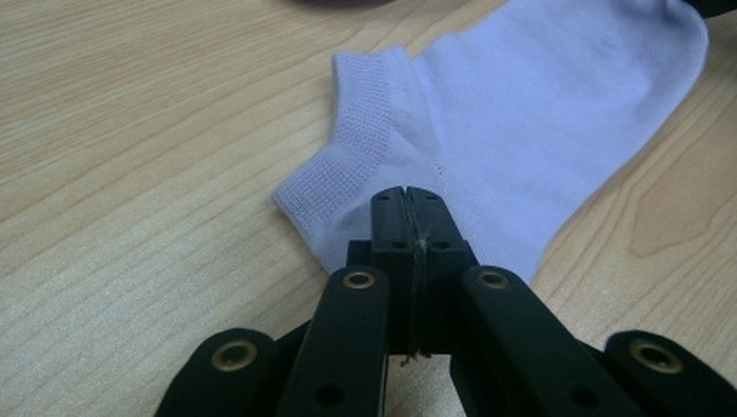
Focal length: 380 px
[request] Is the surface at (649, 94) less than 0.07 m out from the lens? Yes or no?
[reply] no
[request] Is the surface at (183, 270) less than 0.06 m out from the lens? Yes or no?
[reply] no
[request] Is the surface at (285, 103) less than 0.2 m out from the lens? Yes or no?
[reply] yes
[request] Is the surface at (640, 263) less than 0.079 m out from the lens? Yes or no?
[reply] no
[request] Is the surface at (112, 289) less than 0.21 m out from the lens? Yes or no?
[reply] yes
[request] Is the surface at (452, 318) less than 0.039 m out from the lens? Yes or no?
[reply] no
